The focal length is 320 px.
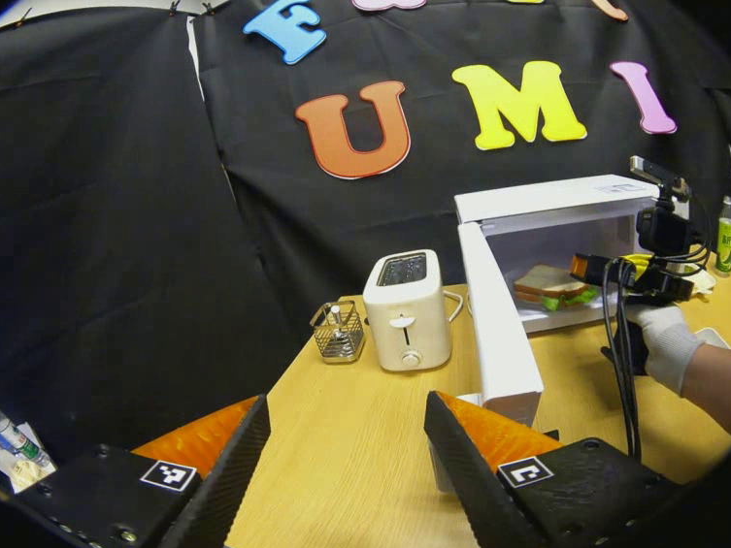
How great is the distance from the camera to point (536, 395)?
121mm

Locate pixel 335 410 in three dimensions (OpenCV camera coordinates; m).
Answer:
(-0.043, 0.235, 0.425)

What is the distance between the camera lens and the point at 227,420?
0.11m

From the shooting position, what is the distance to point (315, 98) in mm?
715

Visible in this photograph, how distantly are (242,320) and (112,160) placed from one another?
593mm

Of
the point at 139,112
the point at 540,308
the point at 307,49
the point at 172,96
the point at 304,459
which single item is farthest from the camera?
the point at 307,49

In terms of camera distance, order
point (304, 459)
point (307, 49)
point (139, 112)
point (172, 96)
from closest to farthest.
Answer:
1. point (304, 459)
2. point (139, 112)
3. point (172, 96)
4. point (307, 49)

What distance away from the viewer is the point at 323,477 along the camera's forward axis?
305 millimetres

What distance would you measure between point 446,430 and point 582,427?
31.2 cm

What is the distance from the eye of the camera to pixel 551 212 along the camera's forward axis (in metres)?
0.37

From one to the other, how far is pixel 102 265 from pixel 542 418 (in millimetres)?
850

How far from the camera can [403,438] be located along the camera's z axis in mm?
349

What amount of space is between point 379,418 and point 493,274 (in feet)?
0.94

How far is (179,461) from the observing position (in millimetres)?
72

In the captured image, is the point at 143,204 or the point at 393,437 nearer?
the point at 393,437

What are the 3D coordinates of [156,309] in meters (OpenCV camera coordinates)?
(-0.488, 0.099, 0.605)

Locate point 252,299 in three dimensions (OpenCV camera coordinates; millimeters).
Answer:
(-317, 82, 831)

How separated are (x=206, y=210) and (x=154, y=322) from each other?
347mm

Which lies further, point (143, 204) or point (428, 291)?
point (143, 204)

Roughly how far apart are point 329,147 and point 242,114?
0.29 meters

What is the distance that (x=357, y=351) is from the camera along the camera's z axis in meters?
0.55

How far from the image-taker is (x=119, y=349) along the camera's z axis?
520mm

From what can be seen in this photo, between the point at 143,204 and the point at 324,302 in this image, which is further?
the point at 324,302
